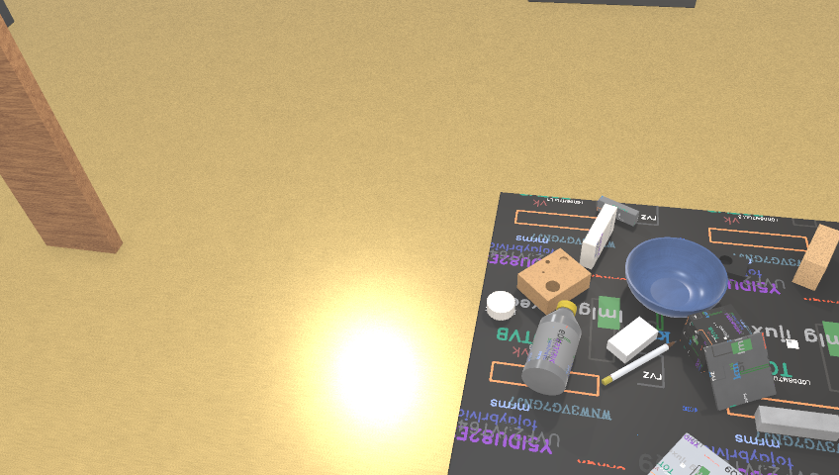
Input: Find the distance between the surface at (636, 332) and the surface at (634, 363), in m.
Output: 0.052
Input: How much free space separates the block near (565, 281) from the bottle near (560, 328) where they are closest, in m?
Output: 0.012
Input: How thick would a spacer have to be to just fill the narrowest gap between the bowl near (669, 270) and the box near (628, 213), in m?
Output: 0.084
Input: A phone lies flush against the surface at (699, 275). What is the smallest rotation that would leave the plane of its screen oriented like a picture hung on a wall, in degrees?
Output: 47
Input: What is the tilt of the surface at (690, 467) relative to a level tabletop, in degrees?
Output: 0
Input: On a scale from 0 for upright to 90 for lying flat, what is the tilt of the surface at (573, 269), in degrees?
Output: 90
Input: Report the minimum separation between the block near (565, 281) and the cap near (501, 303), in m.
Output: 0.027
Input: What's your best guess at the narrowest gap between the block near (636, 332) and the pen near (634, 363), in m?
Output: 0.006
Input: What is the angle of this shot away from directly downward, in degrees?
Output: 44
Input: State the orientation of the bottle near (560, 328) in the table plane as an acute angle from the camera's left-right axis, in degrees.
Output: 68
